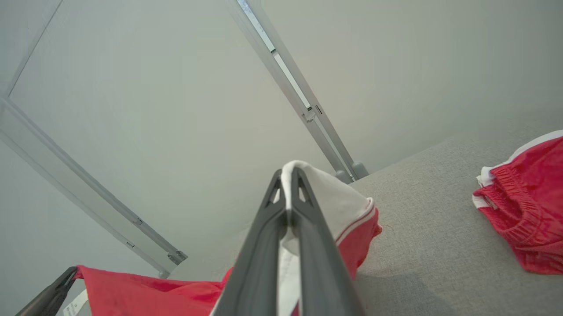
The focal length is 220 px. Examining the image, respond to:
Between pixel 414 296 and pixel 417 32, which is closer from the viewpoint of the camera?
pixel 414 296

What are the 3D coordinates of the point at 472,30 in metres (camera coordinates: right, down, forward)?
(0.492, -0.325, 0.529)

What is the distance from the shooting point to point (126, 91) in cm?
78.6

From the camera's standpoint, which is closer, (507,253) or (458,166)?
(507,253)

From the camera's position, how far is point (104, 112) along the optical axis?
2.757 feet

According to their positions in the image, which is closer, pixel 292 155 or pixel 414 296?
pixel 414 296

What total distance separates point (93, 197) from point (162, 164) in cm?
40.3

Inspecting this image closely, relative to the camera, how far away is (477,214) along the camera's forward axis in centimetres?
27.5

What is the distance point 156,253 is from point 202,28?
1069 millimetres

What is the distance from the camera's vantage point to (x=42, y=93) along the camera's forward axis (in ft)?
2.760

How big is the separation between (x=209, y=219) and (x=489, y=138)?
101.8 centimetres

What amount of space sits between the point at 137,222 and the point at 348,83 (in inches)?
45.64

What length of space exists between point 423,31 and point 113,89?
103.1cm

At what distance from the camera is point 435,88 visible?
2.034 ft

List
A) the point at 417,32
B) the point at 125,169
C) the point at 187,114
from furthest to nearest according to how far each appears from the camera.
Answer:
the point at 125,169, the point at 187,114, the point at 417,32

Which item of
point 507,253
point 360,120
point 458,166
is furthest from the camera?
point 360,120

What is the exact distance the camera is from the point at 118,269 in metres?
0.904

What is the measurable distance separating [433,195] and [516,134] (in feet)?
0.619

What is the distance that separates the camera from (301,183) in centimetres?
9.5

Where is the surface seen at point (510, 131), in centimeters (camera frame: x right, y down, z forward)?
(40.6, -4.5, 36.3)

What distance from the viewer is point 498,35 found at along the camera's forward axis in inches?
20.34

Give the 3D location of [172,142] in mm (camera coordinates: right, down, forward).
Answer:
(-431, -57, 866)

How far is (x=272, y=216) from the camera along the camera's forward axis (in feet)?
0.249
